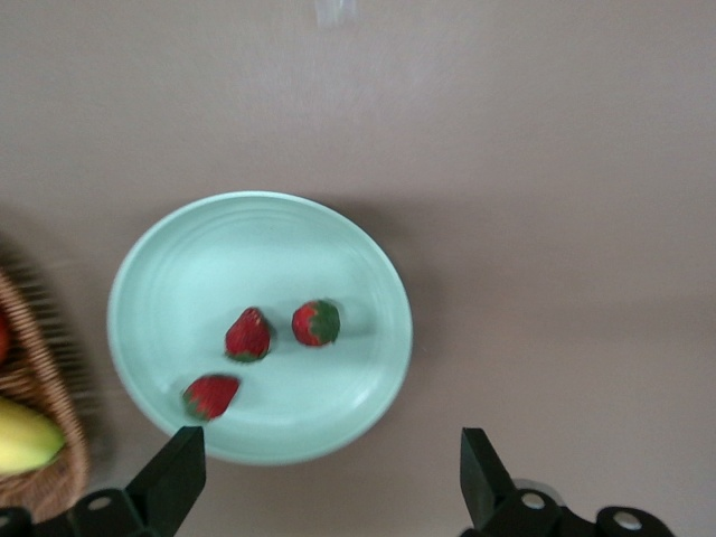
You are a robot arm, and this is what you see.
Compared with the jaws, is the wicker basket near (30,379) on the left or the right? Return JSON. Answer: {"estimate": "left"}
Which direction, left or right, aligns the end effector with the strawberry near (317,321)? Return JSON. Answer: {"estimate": "left"}
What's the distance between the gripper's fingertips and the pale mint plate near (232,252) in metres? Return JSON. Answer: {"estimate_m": 0.166}
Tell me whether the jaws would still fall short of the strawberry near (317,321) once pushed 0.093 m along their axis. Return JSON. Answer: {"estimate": true}
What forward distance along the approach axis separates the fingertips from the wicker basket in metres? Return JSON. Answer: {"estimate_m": 0.135}
